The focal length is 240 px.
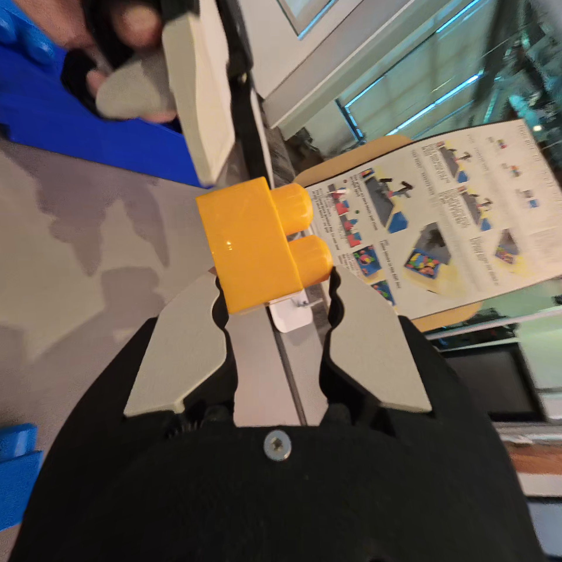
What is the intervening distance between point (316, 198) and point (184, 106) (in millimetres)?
373

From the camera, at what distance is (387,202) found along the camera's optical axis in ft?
1.34

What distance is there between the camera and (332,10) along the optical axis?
95.76 inches

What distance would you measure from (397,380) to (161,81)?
0.14m

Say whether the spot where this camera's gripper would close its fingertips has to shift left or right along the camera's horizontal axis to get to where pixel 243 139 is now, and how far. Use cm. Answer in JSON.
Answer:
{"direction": "left", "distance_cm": 2.6}

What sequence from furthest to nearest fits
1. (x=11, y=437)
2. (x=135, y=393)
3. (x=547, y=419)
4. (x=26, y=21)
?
(x=547, y=419), (x=26, y=21), (x=11, y=437), (x=135, y=393)

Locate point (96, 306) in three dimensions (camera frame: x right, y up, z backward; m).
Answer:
(-0.197, -0.027, -0.251)

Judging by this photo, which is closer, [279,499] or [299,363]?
[279,499]

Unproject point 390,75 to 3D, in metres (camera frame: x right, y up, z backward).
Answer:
(1.623, 3.027, -3.481)

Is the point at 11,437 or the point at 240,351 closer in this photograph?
the point at 11,437

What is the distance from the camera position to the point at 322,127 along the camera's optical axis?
3927mm

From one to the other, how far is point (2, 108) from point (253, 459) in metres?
0.35

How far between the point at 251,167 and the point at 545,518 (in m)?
0.91

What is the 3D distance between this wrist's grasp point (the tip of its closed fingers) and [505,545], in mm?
124

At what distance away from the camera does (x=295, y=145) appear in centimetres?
374.0

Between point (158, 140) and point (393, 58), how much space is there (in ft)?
14.58

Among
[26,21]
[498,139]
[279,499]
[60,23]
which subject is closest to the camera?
[279,499]

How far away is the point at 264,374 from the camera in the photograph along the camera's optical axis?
41.1 centimetres

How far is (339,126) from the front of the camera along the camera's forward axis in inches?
159.57

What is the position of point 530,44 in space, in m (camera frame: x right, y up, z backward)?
(2.646, 2.512, -2.500)

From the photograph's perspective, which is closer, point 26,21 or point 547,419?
point 26,21

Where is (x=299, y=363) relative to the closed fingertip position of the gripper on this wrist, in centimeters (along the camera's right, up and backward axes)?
(4.1, -18.2, -35.9)

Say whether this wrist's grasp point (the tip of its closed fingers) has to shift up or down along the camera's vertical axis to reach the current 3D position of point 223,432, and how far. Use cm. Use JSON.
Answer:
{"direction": "down", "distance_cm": 4.0}

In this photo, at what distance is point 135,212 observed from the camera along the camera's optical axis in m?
0.32

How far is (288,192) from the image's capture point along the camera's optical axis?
12.4 cm

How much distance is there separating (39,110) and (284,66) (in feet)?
11.60

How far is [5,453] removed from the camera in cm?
15.8
